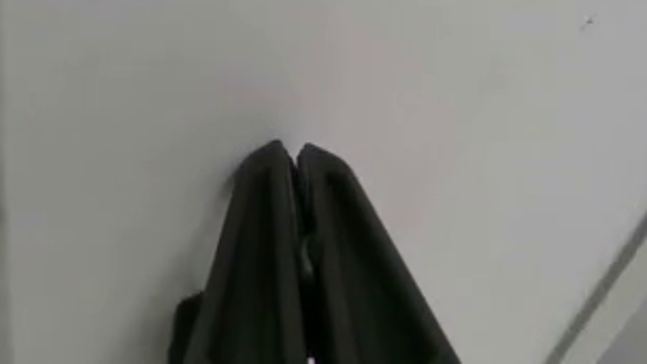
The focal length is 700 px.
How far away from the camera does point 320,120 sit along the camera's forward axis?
0.131 meters

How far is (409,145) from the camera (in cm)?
16.1

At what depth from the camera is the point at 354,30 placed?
0.411ft

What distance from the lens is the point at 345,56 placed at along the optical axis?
0.127m

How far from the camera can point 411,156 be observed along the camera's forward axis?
0.538 feet

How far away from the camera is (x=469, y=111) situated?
0.564 ft

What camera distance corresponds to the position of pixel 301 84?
4.83 inches

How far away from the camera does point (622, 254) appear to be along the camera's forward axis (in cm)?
41.4
